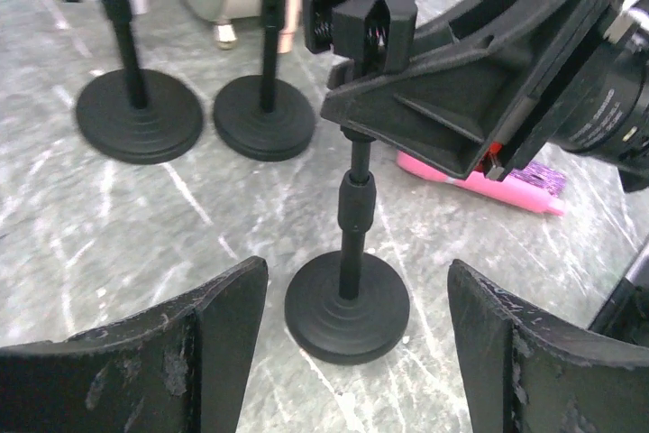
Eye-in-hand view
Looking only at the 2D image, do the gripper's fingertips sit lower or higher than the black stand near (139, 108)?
lower
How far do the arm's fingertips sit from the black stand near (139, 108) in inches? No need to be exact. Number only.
13
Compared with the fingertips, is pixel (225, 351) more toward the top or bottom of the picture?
bottom
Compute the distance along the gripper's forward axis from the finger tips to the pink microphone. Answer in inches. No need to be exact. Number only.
10
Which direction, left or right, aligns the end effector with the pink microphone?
right
